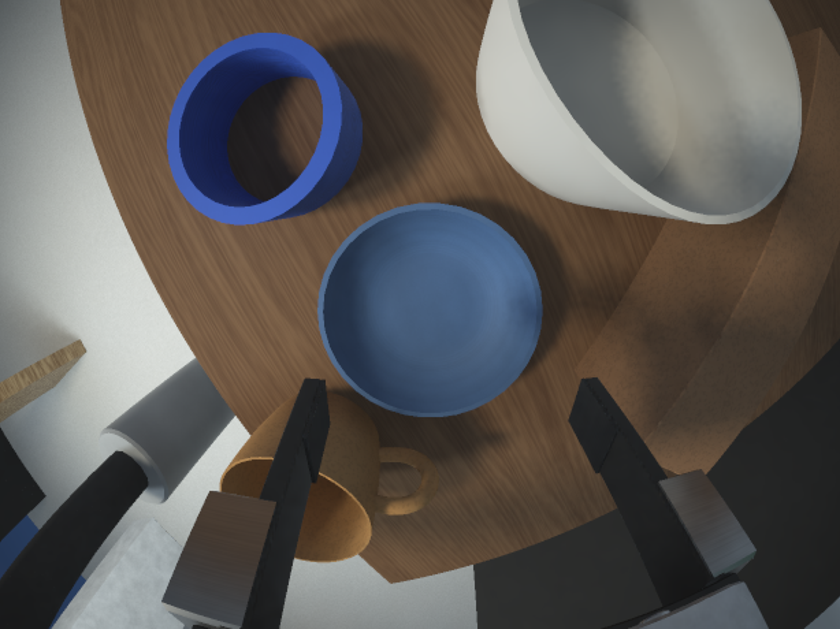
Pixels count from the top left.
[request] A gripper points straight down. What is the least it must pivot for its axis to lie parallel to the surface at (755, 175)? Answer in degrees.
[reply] 0
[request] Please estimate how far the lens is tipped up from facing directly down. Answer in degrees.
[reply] 18
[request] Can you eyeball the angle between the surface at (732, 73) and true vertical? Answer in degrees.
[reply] 1
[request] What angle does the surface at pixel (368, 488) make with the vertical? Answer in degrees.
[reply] 3
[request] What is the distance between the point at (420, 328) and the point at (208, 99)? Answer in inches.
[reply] 6.8
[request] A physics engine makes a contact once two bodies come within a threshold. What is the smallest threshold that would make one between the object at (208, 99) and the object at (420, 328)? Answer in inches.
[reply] 0.9
